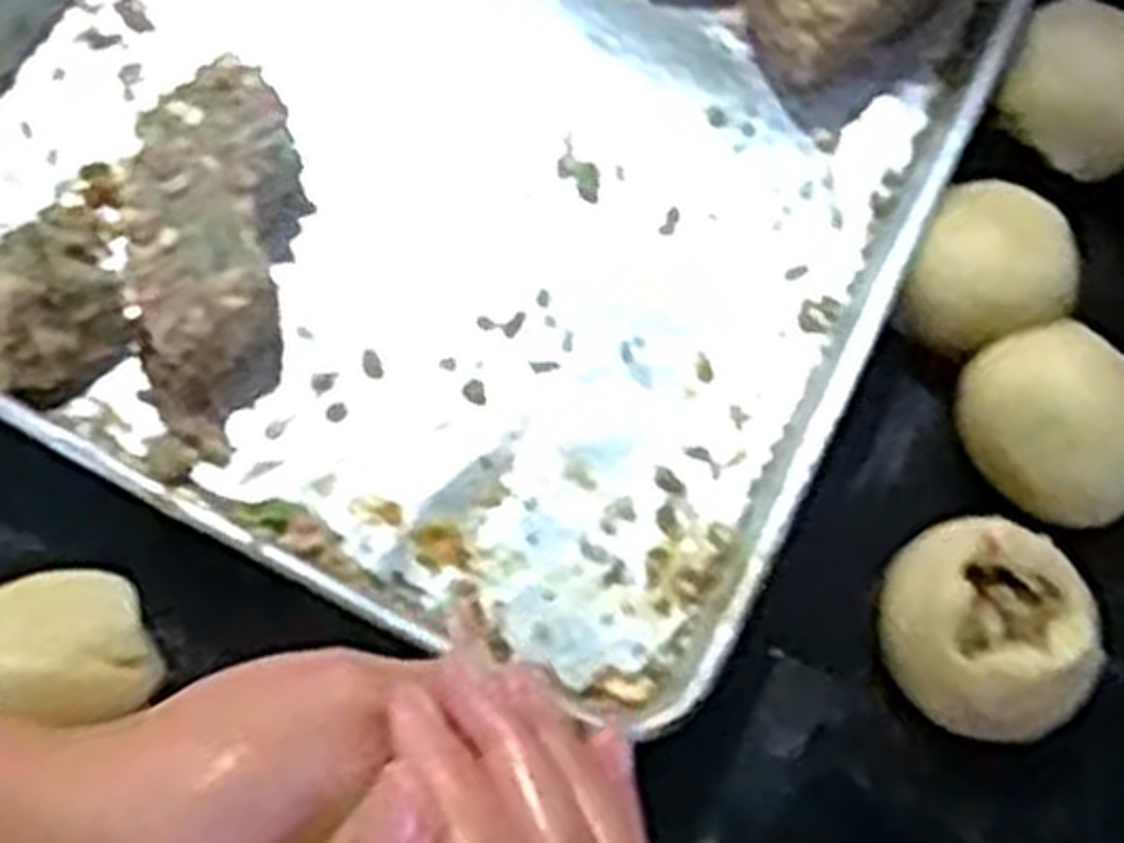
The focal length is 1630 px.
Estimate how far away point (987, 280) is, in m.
0.655
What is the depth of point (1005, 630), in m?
0.585
